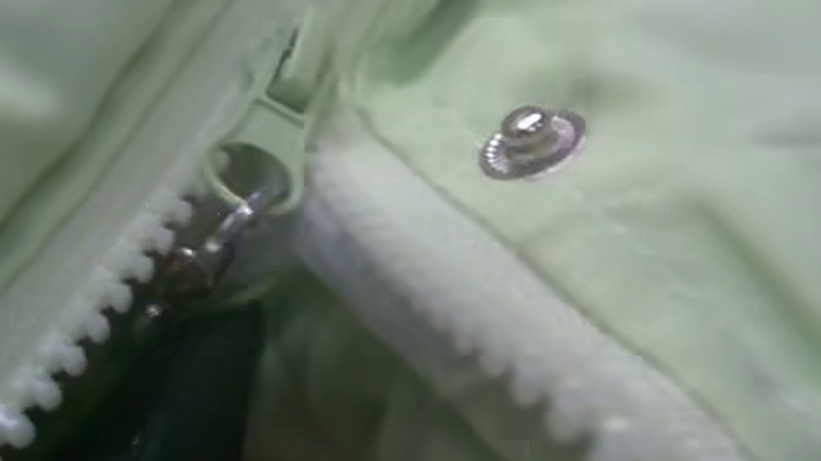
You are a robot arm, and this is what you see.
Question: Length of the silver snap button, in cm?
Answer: 1.2 cm

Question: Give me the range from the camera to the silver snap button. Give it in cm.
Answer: 7.6 cm

